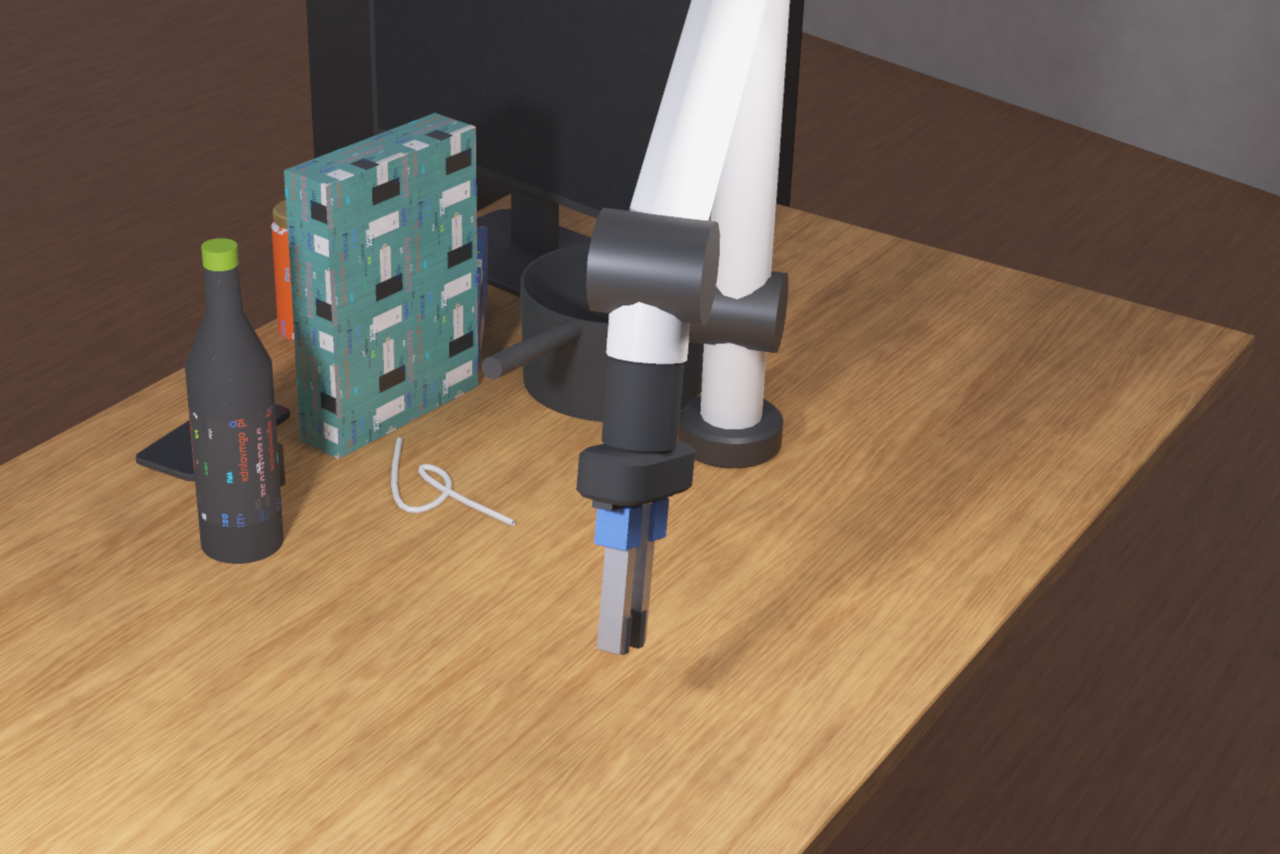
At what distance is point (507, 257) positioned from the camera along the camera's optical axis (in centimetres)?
244.3

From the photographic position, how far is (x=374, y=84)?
2526 millimetres

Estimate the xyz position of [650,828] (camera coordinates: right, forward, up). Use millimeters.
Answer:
(8, 1571, -308)

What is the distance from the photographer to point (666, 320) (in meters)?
1.55

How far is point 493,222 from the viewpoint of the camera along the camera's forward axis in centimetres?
253.1

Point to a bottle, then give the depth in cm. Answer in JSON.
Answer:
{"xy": [232, 422], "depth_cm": 179.9}

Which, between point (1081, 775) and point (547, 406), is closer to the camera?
point (547, 406)

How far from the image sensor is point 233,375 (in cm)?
178.1

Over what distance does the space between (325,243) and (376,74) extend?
2.118ft

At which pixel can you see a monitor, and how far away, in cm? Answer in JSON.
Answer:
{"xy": [532, 101], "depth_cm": 235.5}

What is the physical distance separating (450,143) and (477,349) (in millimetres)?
244

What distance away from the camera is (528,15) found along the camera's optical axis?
230.9 cm

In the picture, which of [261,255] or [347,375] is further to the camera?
[261,255]

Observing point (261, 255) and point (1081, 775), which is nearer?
point (1081, 775)

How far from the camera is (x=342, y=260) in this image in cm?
194.6

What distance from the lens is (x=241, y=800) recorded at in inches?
62.42

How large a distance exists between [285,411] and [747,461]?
1.569 ft

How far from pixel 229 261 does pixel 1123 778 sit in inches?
66.44

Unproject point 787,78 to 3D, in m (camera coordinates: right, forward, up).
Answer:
(0.249, 3.465, 0.589)
